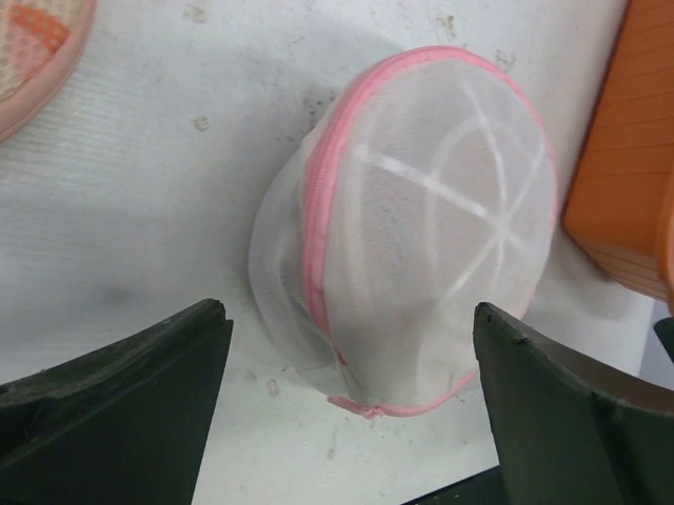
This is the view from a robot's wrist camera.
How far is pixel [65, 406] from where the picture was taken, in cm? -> ~7.2 centimeters
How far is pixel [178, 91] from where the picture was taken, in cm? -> ~20.3 centimeters
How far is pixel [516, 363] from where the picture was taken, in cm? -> ~10.2 centimeters
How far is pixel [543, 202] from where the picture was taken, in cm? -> ~20.8 centimeters
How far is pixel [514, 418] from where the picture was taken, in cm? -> ~10.4 centimeters
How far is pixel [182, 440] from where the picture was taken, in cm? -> ~11.4 centimeters
